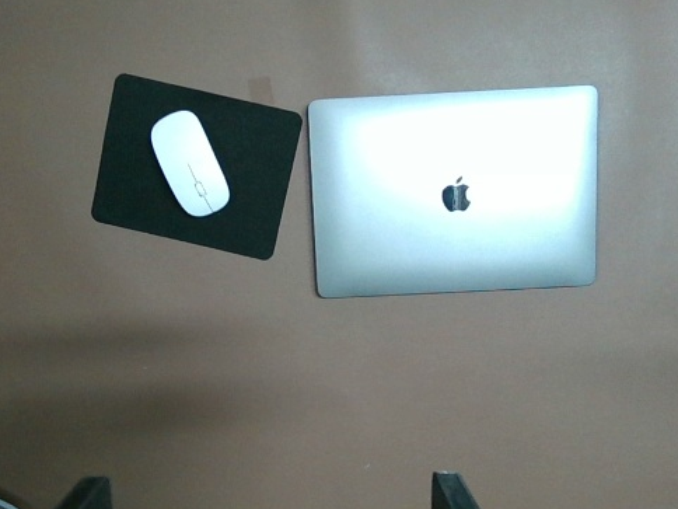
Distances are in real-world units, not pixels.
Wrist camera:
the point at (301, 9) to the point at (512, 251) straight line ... 0.341 m.
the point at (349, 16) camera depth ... 0.581 m.
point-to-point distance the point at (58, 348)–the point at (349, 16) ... 0.490 m.
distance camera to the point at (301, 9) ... 0.579 m.
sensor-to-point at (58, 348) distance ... 0.602 m.
